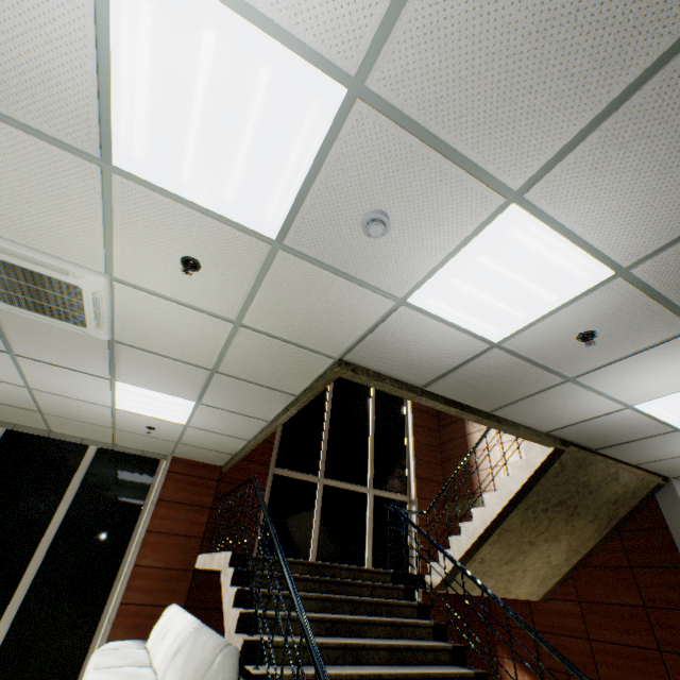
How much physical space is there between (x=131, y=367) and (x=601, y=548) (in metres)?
7.88

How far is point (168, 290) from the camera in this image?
2682mm

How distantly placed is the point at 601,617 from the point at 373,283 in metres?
7.12

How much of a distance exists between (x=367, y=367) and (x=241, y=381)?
1.48 m

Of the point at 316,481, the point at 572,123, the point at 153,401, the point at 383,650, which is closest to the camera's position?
the point at 572,123

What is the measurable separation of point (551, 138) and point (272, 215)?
4.87 feet

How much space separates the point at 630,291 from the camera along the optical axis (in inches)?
91.4

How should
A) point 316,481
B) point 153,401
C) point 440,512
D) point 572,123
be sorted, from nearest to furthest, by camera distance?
point 572,123 < point 153,401 < point 316,481 < point 440,512

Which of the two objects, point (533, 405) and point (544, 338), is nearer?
point (544, 338)

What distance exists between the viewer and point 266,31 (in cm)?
137

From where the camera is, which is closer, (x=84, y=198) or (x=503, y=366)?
(x=84, y=198)

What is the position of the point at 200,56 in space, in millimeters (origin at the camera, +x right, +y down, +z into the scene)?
(-594, -1204, 1445)

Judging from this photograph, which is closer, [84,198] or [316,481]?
[84,198]

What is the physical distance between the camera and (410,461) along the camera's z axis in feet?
30.9

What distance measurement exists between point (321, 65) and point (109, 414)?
5416 millimetres

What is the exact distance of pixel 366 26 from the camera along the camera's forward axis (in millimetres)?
1325

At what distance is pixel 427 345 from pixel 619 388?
2044 millimetres

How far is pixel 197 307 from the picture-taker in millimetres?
2848

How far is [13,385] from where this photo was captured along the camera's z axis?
4430mm

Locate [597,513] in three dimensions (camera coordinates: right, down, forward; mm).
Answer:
(4094, 2760, 5402)

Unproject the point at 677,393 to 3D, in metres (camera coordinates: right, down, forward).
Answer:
(3.32, 0.53, 3.34)

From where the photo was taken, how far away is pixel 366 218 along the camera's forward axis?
196 cm

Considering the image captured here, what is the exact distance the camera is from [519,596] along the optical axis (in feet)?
19.9
